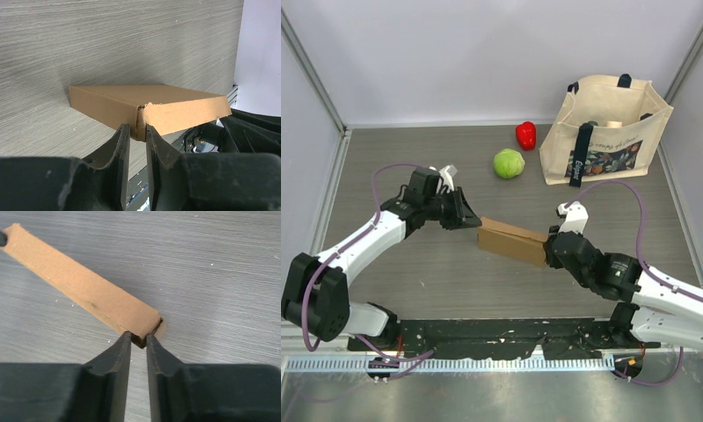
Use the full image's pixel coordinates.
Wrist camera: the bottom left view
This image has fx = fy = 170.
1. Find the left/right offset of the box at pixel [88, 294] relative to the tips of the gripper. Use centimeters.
left by 4.6 cm
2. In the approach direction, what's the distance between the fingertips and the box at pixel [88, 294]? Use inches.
about 1.4 in
